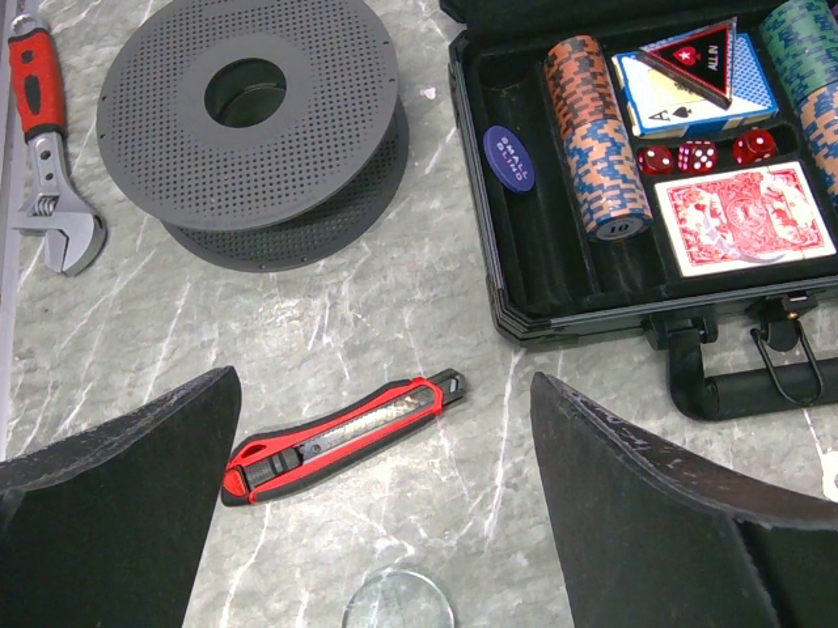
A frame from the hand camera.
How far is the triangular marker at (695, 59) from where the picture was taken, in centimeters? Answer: Around 37.1 centimeters
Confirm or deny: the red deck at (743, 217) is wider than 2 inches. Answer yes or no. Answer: Yes
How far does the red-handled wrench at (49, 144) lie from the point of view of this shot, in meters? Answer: Around 0.433 meters
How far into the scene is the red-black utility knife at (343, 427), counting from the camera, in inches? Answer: Around 13.5 inches
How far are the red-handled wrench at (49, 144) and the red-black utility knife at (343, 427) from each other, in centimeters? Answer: Around 32.5 centimeters
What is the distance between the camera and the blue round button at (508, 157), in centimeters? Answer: Around 36.6 centimeters
